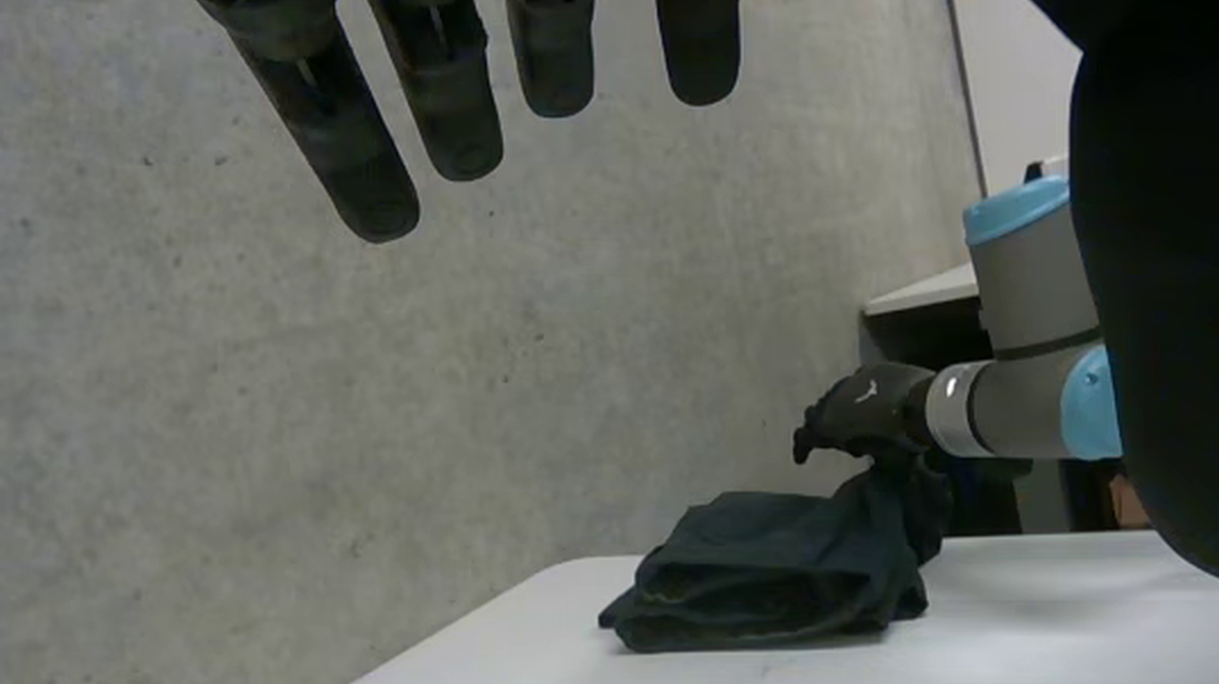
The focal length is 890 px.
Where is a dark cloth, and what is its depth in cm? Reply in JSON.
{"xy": [753, 567], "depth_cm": 59.8}
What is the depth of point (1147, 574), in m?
0.608
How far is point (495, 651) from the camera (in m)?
0.745
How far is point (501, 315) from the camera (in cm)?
95.8
